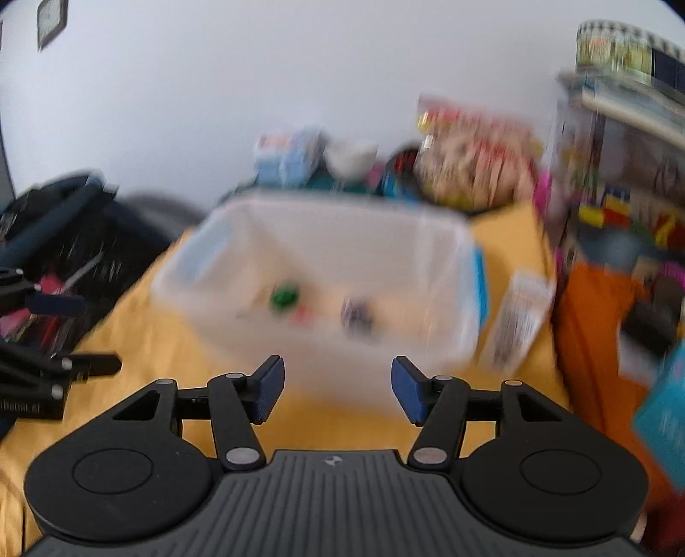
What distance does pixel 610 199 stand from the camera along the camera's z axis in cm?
33.7

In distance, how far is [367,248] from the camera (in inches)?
13.96

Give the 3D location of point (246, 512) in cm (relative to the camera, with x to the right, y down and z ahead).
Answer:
(-1.5, 3.4, 3.8)

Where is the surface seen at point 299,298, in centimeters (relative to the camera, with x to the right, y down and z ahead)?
(-5.7, 1.2, 42.3)

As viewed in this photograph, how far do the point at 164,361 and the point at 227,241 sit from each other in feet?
0.542

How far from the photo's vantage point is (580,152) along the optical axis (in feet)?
1.163

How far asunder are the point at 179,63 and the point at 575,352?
1.029 meters

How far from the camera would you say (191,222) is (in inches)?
36.33

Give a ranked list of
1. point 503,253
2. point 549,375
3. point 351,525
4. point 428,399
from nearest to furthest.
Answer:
1. point 351,525
2. point 428,399
3. point 549,375
4. point 503,253

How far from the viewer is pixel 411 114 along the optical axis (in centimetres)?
57.1

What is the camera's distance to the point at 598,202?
0.346 m

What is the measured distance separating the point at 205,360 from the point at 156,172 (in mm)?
799

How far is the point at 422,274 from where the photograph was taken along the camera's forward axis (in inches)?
13.83

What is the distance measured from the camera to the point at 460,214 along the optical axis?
1.564 ft

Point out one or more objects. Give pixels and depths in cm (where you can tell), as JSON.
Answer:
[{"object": "white packet", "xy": [518, 317], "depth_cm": 28.5}, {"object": "yellow cloth", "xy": [141, 343], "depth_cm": 35.8}, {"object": "orange cloth", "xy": [591, 334], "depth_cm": 28.7}, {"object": "clear plastic container", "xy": [326, 266]}]

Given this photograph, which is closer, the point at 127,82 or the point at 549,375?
the point at 549,375

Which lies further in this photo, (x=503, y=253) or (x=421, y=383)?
(x=503, y=253)

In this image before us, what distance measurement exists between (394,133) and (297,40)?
0.303 m
